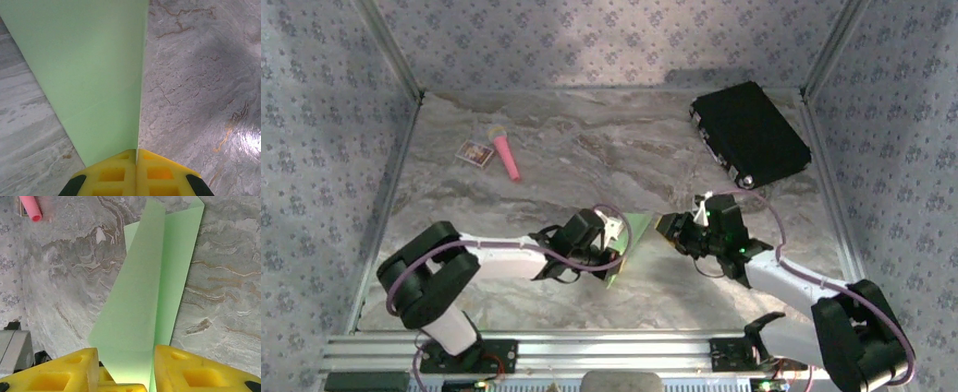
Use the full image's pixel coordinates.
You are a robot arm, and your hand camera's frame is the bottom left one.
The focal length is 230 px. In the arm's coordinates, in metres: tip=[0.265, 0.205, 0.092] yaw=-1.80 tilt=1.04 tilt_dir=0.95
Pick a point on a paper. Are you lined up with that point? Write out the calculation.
Paper: at (152, 275)
Where the gripper would land, going straight down: (238, 321)
Offset right in the picture ~ -0.060 m
Offset up in the picture ~ 0.022 m
Picture right, in the arm's axes = (cos(yaw), sin(yaw)) = (cos(-1.80), sin(-1.80)) = (-0.227, -0.974)
Picture up, in the arm's axes = (-sin(yaw), cos(yaw)) = (0.974, -0.227)
Move = offset right * picture right + offset up * picture up = -0.060 * (-0.227, -0.974) + 0.022 * (0.974, -0.227) = (0.035, 0.053) m
New position = tip + move = (0.265, 0.205) + (0.035, 0.053) = (0.300, 0.258) m
Distance to move = sqrt(0.035**2 + 0.053**2) = 0.064 m
Lined up (within 0.02 m)? 0.064 >= 0.02, so no
